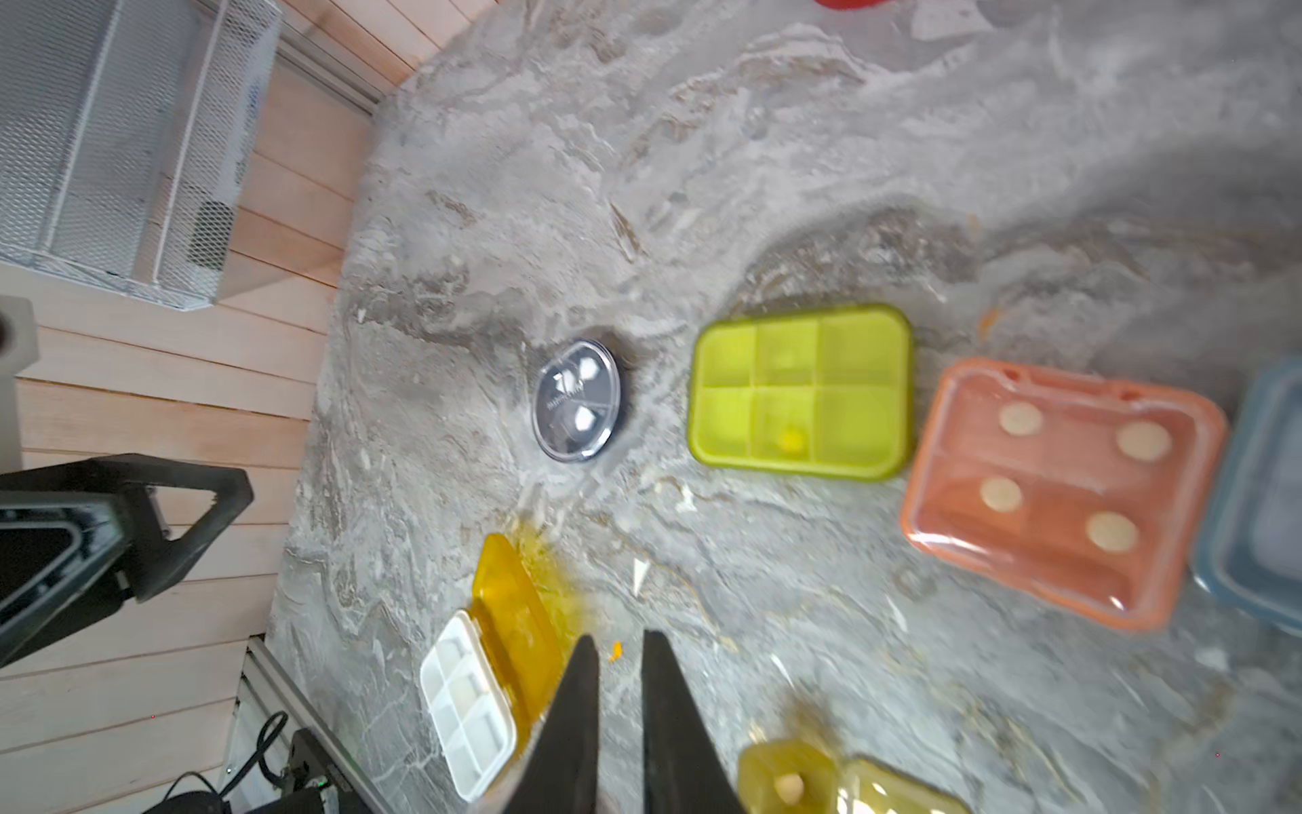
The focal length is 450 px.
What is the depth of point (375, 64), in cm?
62.0
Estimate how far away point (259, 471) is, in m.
0.59
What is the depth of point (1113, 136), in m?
0.17
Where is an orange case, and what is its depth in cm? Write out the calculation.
Location: (1062, 486)
Endpoints: (1026, 592), (1092, 378)
Apparent size = √((1092 - 1026)² + (592 - 378)²) = 224 px
Physical size ≈ 6.9 cm
Distance = focal length · physical size / apparent size = 450 · 6.9 / 224 = 13.9 cm
